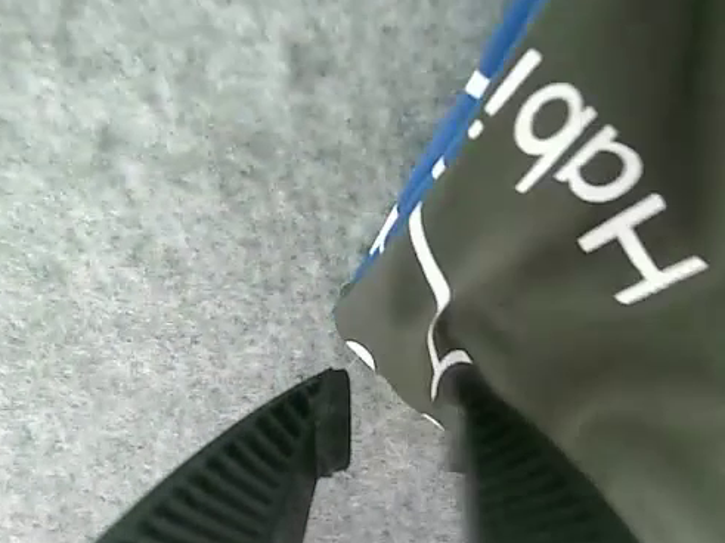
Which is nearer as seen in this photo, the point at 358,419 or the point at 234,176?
the point at 234,176

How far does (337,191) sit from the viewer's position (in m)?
0.165

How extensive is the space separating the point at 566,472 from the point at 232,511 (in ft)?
0.163

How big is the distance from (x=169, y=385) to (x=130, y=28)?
106 millimetres

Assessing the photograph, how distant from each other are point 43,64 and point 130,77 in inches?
0.79

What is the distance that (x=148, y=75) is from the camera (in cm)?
15.5

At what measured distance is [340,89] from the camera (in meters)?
0.151

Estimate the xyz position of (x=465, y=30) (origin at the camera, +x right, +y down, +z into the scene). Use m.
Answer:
(0.022, -0.051, 0.140)

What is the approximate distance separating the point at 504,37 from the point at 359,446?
0.133 m

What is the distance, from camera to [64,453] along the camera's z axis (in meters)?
0.230

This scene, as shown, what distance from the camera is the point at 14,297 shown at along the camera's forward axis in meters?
0.196

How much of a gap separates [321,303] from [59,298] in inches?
2.95

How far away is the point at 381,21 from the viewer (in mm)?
141

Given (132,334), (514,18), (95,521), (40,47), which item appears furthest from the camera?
(95,521)

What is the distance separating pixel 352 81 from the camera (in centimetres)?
14.9

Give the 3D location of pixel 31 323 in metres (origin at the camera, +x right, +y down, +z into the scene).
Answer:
(-0.096, 0.015, 0.201)

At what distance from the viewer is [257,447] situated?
0.108m

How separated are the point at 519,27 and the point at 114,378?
15.5 centimetres

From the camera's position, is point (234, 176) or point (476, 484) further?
point (234, 176)

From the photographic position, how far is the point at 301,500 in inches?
4.22

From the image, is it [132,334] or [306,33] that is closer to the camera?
[306,33]

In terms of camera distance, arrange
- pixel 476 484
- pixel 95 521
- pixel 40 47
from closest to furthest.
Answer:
pixel 476 484 < pixel 40 47 < pixel 95 521

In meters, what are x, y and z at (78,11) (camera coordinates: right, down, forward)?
(-0.061, -0.056, 0.149)
